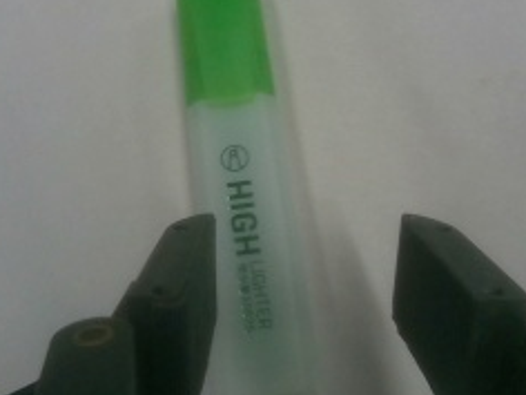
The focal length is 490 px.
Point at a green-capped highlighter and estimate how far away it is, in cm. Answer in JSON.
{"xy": [264, 358], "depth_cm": 12.2}
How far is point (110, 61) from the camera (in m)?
0.148
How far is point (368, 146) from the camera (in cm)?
14.1
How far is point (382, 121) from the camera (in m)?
0.142
